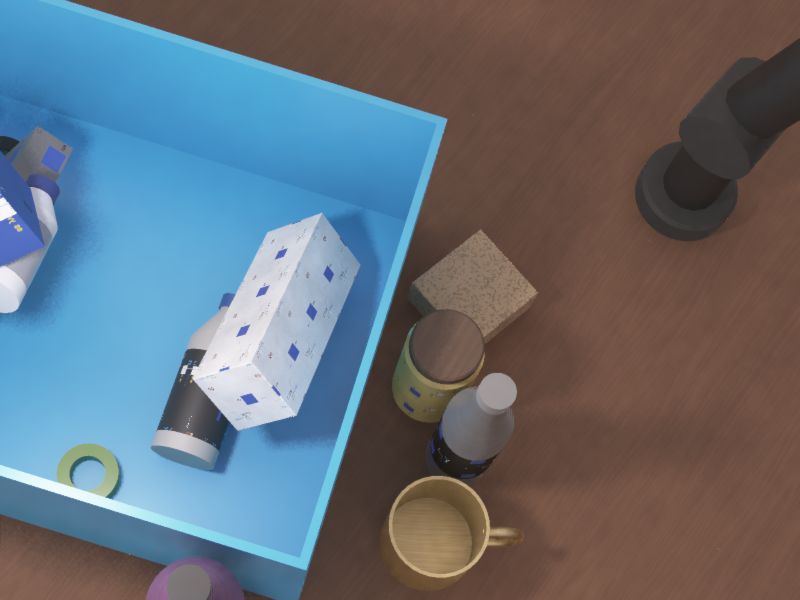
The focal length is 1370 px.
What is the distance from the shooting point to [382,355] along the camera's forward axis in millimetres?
1324

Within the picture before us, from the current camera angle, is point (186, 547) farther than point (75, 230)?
No

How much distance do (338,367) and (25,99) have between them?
1.357ft

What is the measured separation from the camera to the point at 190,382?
1233 millimetres

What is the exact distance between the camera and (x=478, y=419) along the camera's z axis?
1116 millimetres

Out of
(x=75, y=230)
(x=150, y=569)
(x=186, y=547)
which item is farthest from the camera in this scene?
(x=75, y=230)

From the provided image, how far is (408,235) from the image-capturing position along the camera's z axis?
1.13 meters

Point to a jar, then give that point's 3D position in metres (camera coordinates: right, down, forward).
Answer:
(437, 363), at (0.032, 0.055, 1.178)

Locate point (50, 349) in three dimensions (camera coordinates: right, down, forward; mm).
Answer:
(-329, 47, 1289)

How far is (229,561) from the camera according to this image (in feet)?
3.61

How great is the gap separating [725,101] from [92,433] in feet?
2.13

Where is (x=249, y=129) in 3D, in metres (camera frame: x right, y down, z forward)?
(-0.141, -0.160, 1.280)

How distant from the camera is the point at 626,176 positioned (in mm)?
1415

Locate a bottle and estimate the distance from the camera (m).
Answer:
[473, 430], 1.134 m

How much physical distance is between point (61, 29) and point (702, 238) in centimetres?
65.9

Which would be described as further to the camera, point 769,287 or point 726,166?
point 769,287

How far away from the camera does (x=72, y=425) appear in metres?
1.27

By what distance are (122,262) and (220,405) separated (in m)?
0.23

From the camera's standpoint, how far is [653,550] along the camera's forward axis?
1.29 m
